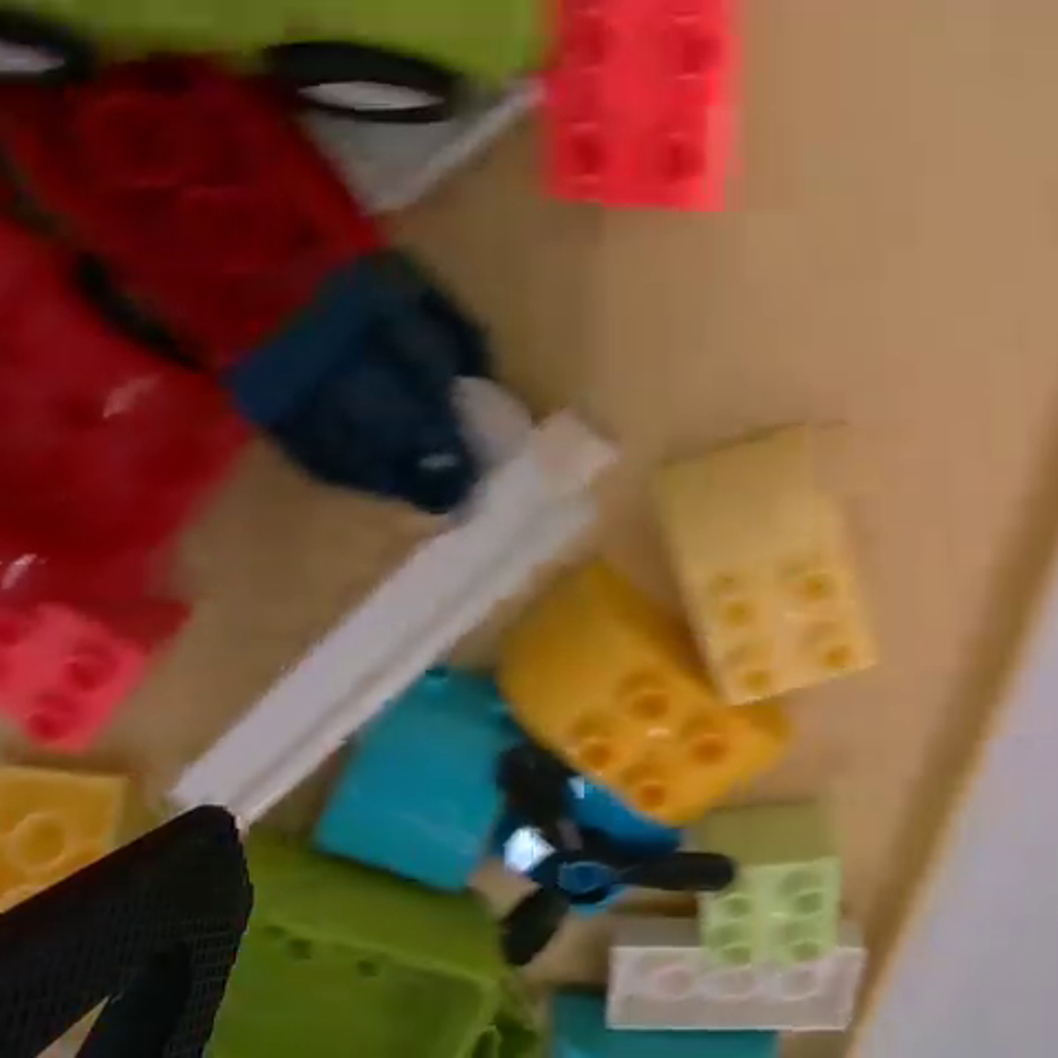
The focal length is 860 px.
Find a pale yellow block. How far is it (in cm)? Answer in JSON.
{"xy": [770, 563], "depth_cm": 16.5}
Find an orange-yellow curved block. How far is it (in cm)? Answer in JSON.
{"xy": [635, 693], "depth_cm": 17.4}
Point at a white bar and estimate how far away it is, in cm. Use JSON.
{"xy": [393, 620], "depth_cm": 14.5}
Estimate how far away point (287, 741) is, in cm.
15.4
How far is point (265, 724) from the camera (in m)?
0.15
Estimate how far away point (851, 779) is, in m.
0.21
